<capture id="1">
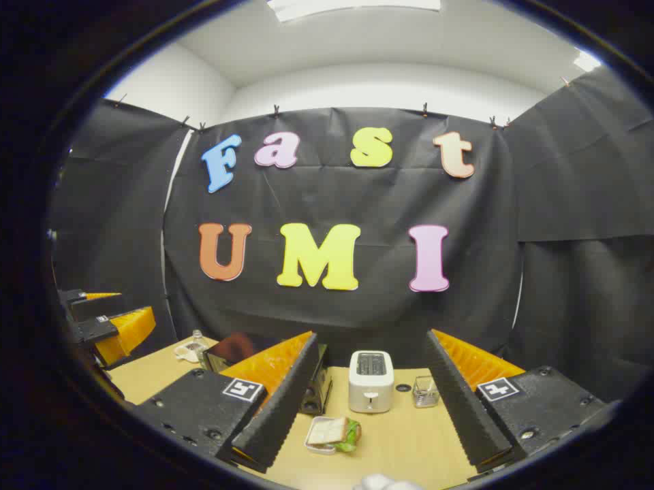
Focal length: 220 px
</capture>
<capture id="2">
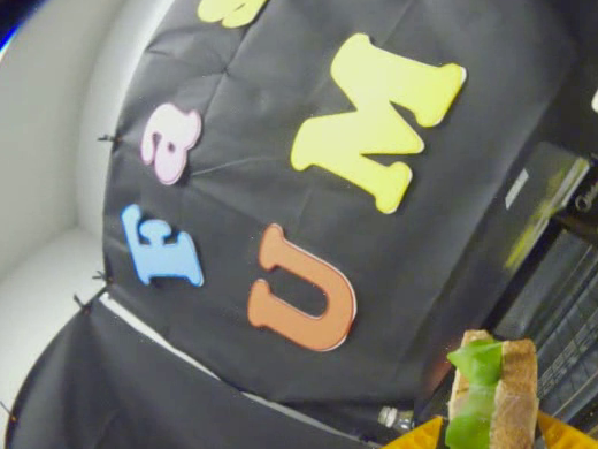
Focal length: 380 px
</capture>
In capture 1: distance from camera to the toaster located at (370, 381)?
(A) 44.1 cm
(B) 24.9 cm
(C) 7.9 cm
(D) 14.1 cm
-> A
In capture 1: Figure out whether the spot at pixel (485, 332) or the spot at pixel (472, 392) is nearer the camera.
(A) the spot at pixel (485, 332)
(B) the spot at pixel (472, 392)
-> B
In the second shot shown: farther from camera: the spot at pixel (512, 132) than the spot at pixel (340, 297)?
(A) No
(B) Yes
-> A
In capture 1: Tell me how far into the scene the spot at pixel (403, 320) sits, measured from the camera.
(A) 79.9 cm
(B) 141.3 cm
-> A
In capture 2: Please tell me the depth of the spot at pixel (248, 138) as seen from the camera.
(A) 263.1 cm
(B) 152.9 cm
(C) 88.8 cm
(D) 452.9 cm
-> C
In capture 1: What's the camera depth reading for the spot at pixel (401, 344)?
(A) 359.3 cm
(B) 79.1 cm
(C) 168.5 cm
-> B
